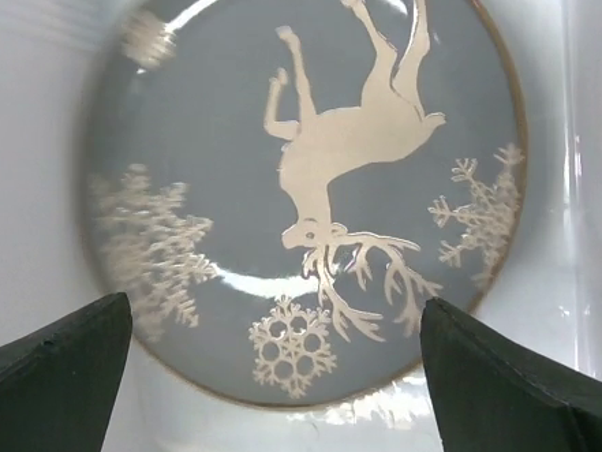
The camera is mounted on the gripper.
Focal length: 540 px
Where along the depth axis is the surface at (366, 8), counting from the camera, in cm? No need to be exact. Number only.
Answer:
22
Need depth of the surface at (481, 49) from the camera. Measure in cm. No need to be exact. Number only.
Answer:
20
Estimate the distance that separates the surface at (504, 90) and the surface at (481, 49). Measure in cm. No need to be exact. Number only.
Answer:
2
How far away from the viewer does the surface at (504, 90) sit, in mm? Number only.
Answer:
199
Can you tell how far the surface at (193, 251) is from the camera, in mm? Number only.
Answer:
256
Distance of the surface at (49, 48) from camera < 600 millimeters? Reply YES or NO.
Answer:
YES
